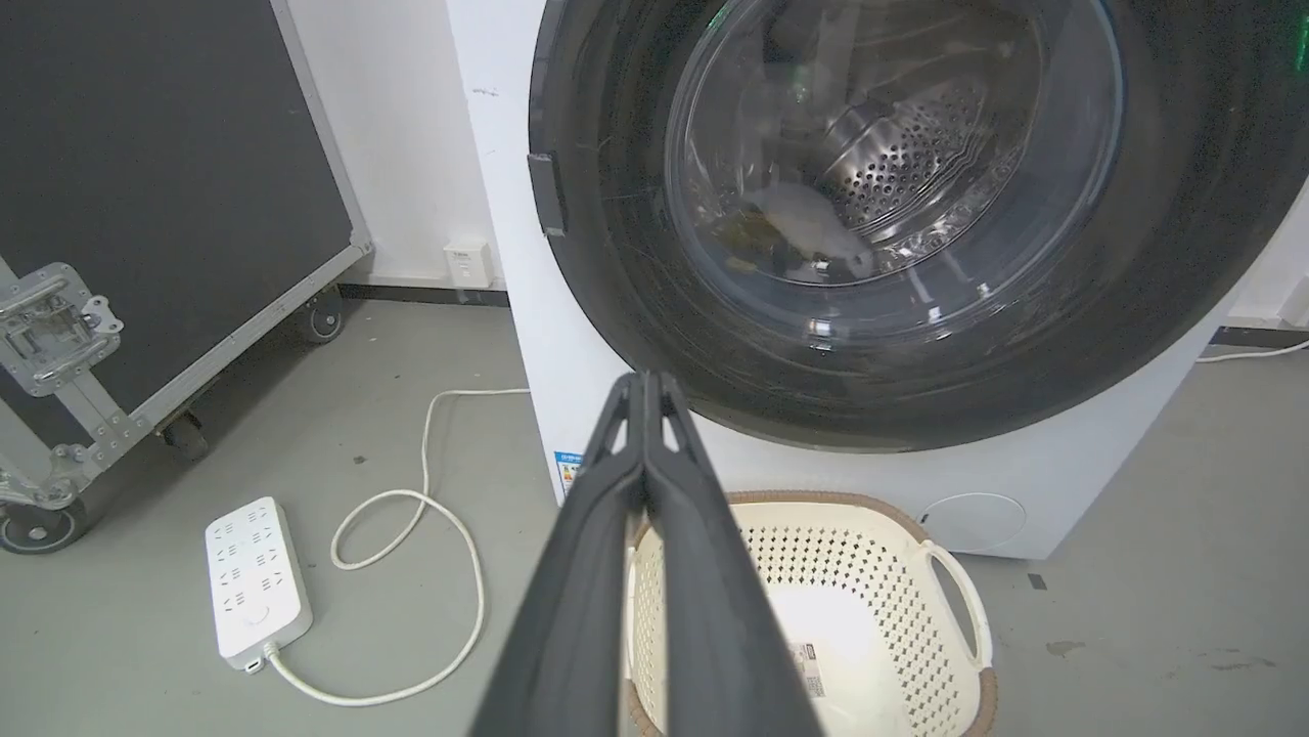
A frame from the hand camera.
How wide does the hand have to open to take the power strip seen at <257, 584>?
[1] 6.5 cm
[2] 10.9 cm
[2] 10.9 cm

